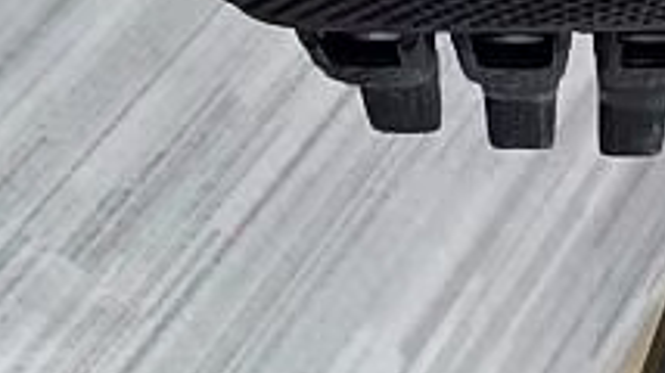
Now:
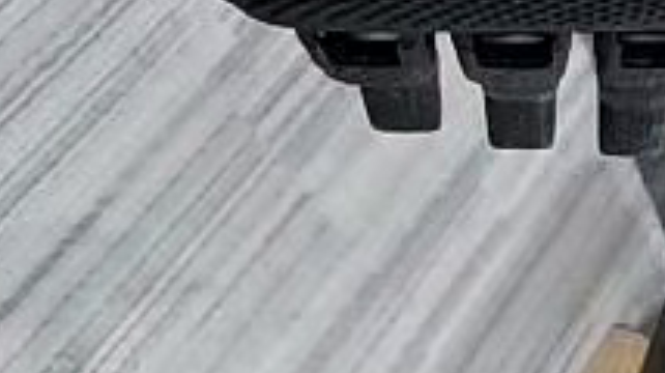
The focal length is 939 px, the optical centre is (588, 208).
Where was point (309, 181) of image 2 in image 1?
hidden
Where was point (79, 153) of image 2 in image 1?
hidden
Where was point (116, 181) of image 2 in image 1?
hidden
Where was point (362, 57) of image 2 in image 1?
on the gripper
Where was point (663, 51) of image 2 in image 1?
on the gripper
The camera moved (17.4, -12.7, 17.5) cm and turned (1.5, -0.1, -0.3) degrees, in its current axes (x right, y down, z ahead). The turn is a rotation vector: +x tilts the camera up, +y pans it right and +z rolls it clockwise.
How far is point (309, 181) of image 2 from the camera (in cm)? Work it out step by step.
In image 1: hidden, so can't triangulate
Estimated depth ~ 83.3 cm
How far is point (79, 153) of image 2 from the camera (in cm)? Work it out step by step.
In image 1: hidden, so can't triangulate
Estimated depth ~ 67.4 cm
